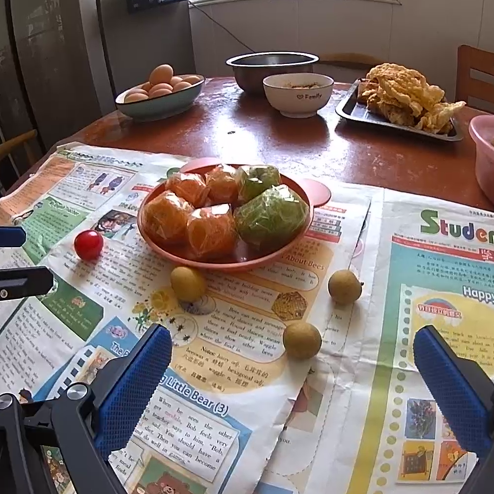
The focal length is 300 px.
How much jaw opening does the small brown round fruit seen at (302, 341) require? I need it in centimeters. 2.3 cm
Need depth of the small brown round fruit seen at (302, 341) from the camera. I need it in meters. 0.170 m
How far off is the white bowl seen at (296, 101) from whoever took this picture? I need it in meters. 0.417 m
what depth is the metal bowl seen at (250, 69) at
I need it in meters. 0.483 m
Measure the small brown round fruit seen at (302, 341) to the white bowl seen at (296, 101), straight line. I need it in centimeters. 36.7 cm
